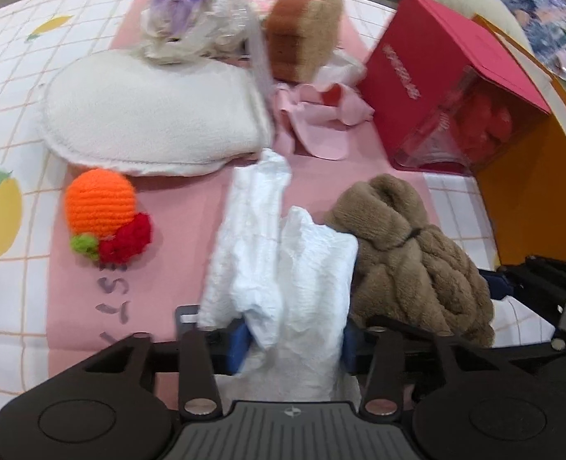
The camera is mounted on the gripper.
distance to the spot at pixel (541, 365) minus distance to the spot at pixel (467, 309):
-66 millimetres
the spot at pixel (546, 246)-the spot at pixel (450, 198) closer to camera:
the spot at pixel (546, 246)
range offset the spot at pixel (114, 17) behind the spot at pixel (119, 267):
94 millimetres
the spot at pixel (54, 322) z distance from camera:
137 millimetres
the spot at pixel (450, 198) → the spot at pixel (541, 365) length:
202 millimetres
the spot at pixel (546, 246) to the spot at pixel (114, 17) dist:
505 millimetres
